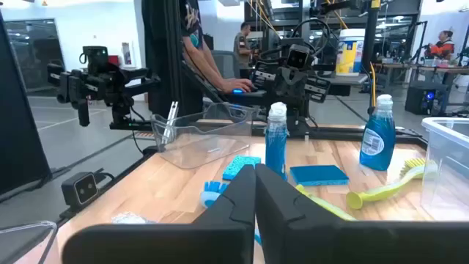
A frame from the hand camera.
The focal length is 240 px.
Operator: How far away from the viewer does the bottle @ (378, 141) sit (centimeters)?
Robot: 52.1 centimeters or so.
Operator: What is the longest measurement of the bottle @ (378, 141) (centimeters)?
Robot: 16.5 centimeters or so.
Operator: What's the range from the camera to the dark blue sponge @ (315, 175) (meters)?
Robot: Around 0.494 meters.
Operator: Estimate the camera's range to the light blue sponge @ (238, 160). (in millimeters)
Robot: Its depth is about 565 millimeters.
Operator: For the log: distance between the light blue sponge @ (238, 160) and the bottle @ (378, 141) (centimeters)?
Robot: Around 31.5 centimeters, point to point.
